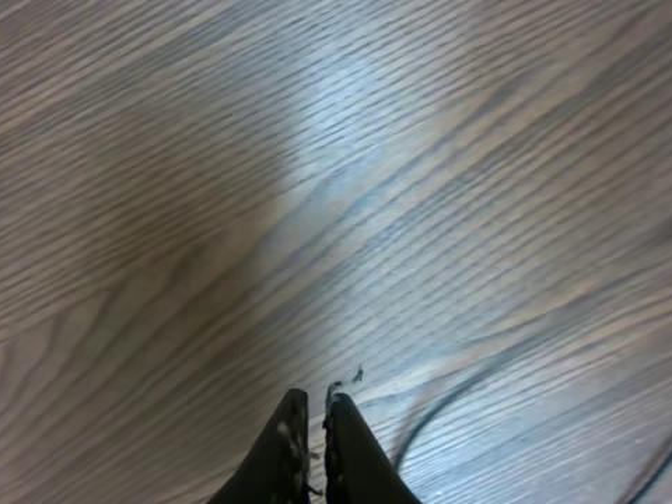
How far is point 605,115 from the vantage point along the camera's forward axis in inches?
9.63

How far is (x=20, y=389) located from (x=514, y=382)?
28.1cm

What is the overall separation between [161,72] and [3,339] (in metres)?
0.164

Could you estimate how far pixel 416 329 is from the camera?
0.259m

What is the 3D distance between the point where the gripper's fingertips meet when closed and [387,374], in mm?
175

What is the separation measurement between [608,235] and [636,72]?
0.087 m

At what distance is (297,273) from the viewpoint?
0.245 metres

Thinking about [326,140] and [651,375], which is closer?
[326,140]

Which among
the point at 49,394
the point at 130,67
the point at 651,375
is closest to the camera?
the point at 130,67

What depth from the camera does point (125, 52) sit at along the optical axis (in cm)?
21.5

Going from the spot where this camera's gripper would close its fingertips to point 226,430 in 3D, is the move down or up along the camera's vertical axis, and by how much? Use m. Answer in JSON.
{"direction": "down", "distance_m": 0.069}

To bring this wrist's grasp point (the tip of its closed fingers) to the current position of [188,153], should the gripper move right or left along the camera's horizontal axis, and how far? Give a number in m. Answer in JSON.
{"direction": "left", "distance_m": 0.071}

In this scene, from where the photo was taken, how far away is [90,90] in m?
0.217

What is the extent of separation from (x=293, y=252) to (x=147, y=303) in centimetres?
8.2

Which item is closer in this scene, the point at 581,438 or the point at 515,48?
the point at 515,48

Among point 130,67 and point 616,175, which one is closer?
point 130,67

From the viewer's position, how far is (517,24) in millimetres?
231

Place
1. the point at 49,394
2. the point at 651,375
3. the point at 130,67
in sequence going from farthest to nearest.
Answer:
the point at 651,375, the point at 49,394, the point at 130,67

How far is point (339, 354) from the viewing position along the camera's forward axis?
0.844 ft

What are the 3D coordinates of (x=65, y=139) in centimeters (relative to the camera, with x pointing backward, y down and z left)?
(-22.0, -5.6, 13.4)

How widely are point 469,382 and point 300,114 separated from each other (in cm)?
18.0

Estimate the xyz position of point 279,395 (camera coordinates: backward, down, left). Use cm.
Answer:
(-25.9, 8.2, 3.2)

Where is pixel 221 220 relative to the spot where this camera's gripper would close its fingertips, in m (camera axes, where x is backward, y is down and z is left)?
(-0.141, -0.050, 0.056)

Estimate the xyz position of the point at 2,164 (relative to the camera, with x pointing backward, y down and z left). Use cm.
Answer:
(-22.0, -4.3, 16.6)

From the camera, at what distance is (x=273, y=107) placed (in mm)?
227

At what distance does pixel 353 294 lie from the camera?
9.88 inches

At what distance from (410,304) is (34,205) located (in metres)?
0.204
